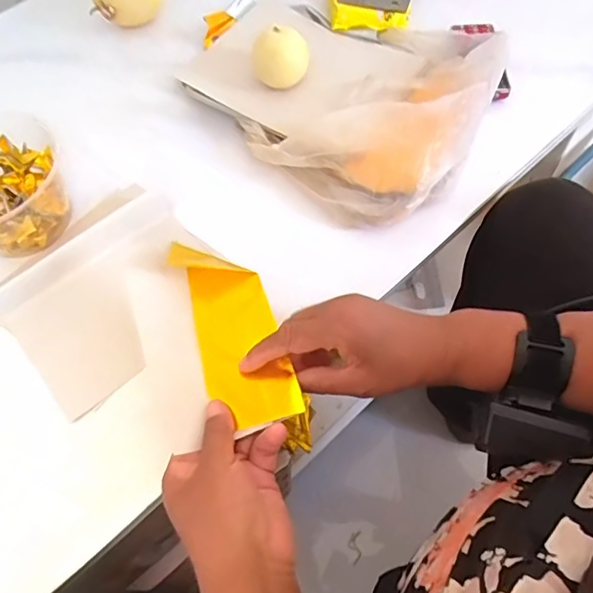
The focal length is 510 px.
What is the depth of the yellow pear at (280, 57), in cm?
54.8
